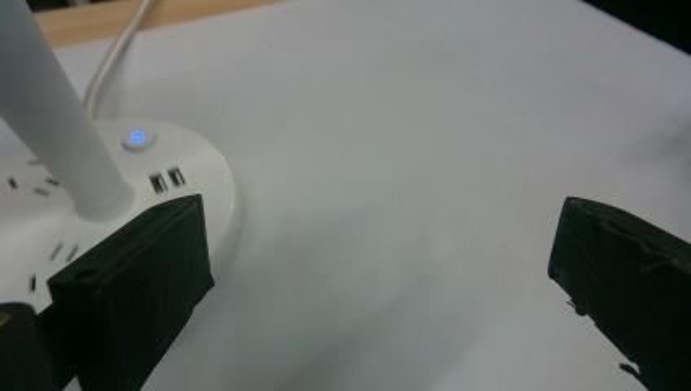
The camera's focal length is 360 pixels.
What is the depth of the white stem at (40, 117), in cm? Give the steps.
Physical size ≈ 2.2 cm
Edges: (15, 132), (77, 97)
Size in the image = √((77 - 15)² + (132 - 97)²) = 71 px
Distance = focal length · physical size / size in the image = 360 · 2.2 / 71 = 11.2 cm
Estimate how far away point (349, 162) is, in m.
0.240
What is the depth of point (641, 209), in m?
0.256
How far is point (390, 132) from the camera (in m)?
0.262
